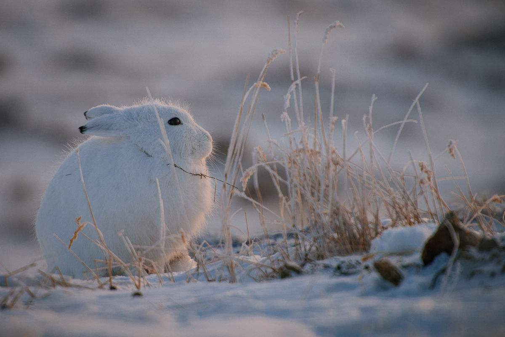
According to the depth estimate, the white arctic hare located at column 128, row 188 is 80 cm from the camera.
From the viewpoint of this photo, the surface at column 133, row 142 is 85 cm away.
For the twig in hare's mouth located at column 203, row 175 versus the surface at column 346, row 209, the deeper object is the twig in hare's mouth located at column 203, row 175.
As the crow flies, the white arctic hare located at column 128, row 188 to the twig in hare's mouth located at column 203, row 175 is 14 cm.
